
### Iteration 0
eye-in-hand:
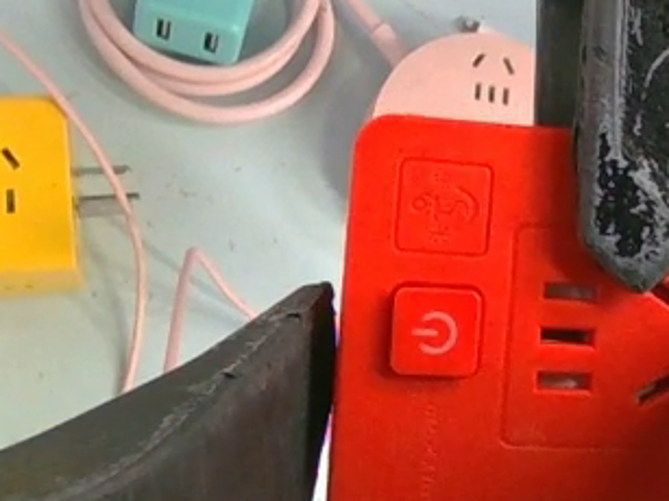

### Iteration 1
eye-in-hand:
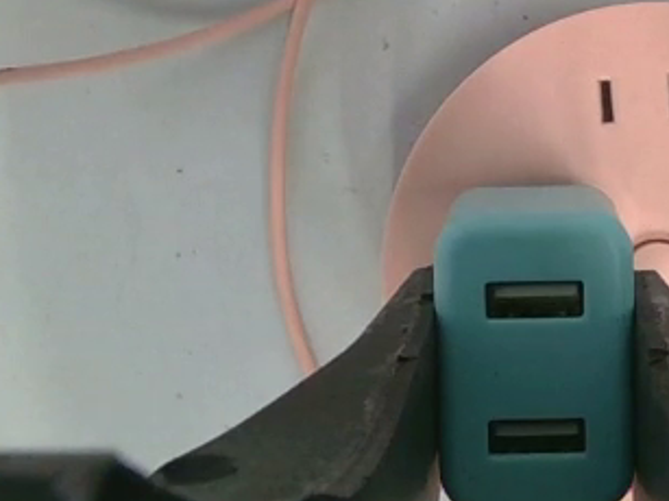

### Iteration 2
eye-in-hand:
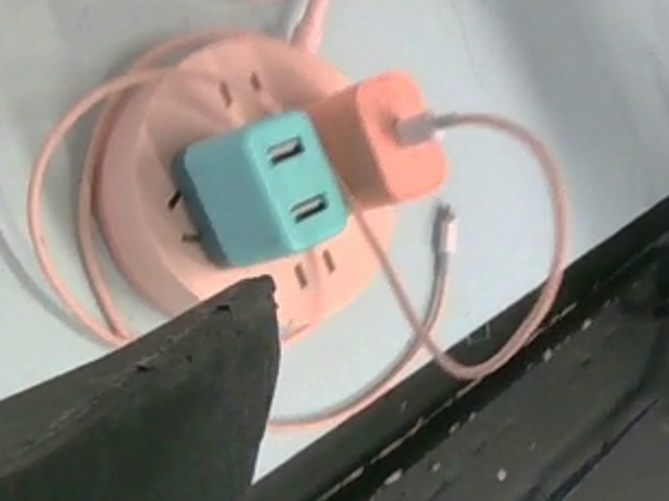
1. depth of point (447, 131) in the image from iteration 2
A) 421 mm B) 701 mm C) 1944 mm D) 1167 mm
A)
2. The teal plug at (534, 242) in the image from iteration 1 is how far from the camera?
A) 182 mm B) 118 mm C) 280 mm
B)
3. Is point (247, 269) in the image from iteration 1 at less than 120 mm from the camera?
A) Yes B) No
B)
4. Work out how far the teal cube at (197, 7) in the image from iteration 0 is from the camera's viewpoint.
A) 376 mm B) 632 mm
A)
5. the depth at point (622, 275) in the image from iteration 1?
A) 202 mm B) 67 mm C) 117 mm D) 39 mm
C)
